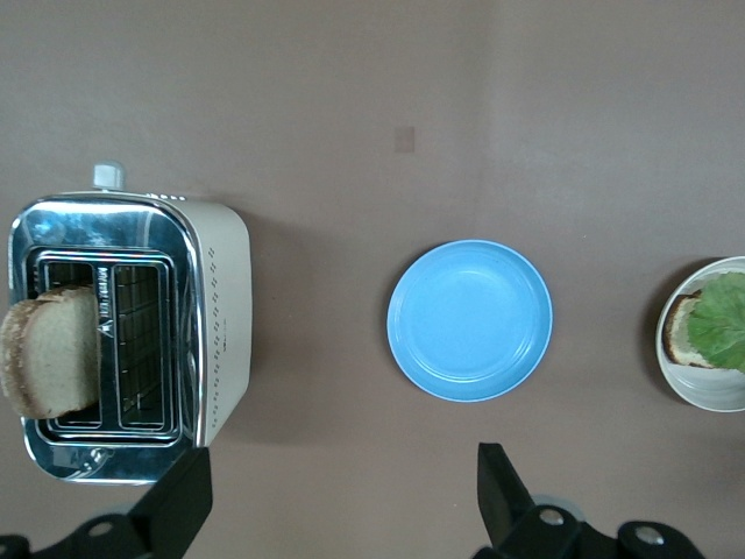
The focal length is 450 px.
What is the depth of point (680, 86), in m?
0.524
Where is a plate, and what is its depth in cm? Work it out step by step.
Location: (469, 311)
Endpoints: (388, 320), (552, 320)
Apparent size = 552 - 388 = 164 px
Actual size ≈ 19.7 cm
Depth = focal length * actual size / apparent size = 450 * 19.7 / 164 = 54.1 cm
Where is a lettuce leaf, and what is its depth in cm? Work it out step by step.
Location: (717, 315)
Endpoints: (716, 277), (716, 367)
Apparent size = 367 - 277 = 90 px
Actual size ≈ 10.7 cm
Depth = focal length * actual size / apparent size = 450 * 10.7 / 90 = 53.5 cm
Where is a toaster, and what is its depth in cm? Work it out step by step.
Location: (164, 259)
Endpoints: (129, 193), (129, 482)
Apparent size = 482 - 193 = 289 px
Actual size ≈ 24.6 cm
Depth = focal length * actual size / apparent size = 450 * 24.6 / 289 = 38.3 cm
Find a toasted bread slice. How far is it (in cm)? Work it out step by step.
Location: (50, 349)
Endpoints: (50, 291), (50, 417)
Apparent size = 417 - 291 = 126 px
Actual size ≈ 9.7 cm
Depth = focal length * actual size / apparent size = 450 * 9.7 / 126 = 34.6 cm
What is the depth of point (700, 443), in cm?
59.4
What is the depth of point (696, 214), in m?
0.547
